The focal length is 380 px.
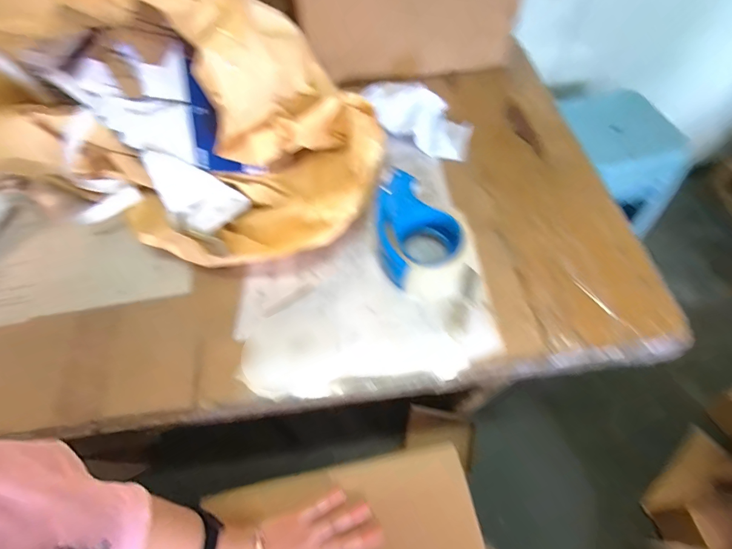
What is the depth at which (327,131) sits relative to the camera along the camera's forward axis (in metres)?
0.544

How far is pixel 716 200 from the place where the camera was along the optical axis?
1301 mm

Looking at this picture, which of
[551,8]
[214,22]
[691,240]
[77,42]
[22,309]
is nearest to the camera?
[214,22]

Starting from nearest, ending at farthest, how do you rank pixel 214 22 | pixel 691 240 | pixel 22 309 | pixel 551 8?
pixel 214 22 → pixel 22 309 → pixel 551 8 → pixel 691 240

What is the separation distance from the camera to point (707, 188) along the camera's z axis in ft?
4.323

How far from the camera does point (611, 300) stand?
1.519 feet

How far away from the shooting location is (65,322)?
475mm

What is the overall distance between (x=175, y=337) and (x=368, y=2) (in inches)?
21.49

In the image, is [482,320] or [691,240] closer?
[482,320]

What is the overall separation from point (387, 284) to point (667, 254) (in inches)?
55.77

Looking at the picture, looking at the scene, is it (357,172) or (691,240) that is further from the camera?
(691,240)

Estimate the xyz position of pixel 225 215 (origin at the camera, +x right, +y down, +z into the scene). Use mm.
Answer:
(-185, -78, 499)

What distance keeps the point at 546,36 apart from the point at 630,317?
0.909 m

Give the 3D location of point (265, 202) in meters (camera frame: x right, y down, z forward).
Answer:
(-0.140, -0.101, 0.527)

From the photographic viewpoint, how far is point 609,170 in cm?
87.6

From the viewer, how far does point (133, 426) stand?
42.5 cm

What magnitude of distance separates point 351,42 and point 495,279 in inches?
17.25

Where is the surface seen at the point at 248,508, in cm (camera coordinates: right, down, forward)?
(-13.5, 26.9, 43.7)

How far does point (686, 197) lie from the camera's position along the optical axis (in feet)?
4.465

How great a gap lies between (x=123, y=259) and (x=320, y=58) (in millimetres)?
428

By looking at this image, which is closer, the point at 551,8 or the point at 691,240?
the point at 551,8

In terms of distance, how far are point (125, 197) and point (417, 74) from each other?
0.533 metres

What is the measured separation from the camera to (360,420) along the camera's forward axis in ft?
3.504
